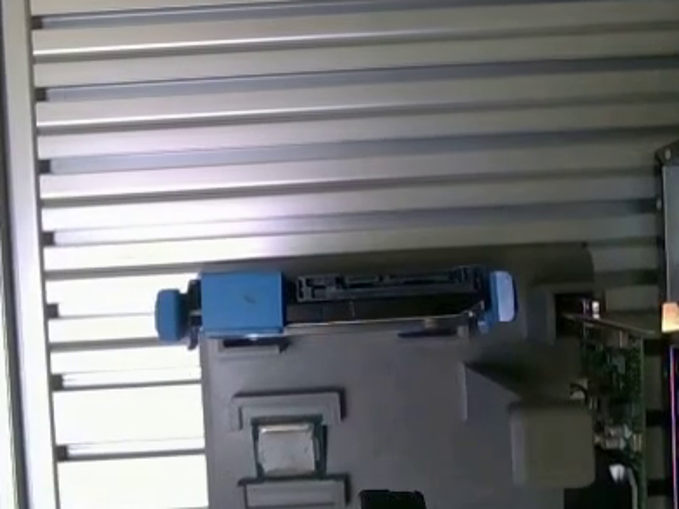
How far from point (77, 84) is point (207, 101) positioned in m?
0.073

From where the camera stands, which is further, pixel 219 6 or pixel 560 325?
pixel 219 6

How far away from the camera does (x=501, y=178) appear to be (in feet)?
1.255

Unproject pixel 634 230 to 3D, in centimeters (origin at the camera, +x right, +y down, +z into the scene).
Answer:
(16.4, -1.3, 38.1)

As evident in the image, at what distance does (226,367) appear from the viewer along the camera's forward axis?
0.368m

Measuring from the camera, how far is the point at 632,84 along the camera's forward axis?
1.263 feet

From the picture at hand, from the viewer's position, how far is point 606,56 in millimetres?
386

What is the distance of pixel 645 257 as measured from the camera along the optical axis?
1.248 feet

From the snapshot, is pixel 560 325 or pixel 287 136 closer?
pixel 560 325

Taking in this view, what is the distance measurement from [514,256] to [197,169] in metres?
0.181

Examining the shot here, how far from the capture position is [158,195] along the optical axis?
38.2cm

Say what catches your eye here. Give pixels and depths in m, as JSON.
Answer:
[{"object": "worktop", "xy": [309, 51], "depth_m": 0.386}, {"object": "grey holder", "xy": [395, 417], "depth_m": 0.367}]

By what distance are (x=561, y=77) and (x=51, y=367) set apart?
326 mm

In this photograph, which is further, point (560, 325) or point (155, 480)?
point (155, 480)

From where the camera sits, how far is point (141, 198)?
38.2 centimetres

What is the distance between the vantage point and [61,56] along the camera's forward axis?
0.387 m

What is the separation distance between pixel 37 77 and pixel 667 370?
1.255 ft

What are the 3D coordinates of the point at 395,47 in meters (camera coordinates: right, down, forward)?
(0.031, -0.113, 0.386)
